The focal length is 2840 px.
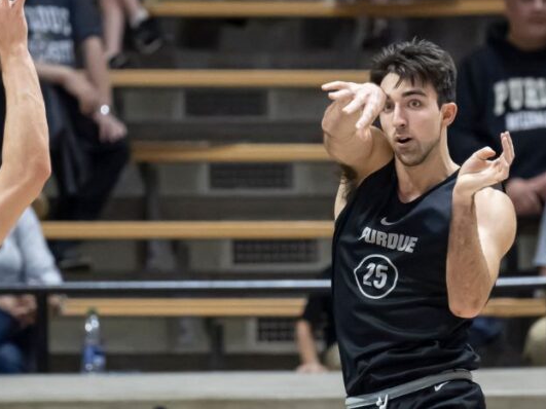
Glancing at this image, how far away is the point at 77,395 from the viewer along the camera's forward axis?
1114 centimetres

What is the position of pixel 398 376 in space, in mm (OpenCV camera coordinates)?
(364, 499, 8248)

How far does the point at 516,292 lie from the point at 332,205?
3.43 m

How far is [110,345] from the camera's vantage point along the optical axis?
543 inches

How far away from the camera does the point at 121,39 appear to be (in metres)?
16.0

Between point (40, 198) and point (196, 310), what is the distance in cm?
108

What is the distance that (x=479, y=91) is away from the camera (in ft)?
45.6

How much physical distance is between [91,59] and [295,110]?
1724 millimetres

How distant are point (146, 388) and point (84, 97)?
317 cm

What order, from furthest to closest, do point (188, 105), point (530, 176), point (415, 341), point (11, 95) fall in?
1. point (188, 105)
2. point (530, 176)
3. point (415, 341)
4. point (11, 95)

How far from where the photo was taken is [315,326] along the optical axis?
12322 millimetres

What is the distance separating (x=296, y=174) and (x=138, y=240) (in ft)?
3.74

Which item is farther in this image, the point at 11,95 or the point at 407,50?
the point at 407,50

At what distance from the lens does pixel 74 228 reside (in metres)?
14.2

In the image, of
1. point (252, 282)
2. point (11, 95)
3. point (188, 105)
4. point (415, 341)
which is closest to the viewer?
point (11, 95)

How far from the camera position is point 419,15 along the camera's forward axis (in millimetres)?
16245

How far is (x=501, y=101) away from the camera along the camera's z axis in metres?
13.8

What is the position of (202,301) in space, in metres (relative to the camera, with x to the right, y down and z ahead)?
(-0.35, 0.48, 13.92)

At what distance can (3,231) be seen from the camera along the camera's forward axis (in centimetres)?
699

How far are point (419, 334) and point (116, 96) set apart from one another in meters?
7.84

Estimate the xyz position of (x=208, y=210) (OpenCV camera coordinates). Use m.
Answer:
(-0.35, 0.03, 15.29)

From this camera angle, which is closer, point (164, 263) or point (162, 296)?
point (162, 296)

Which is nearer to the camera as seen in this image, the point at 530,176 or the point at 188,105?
the point at 530,176
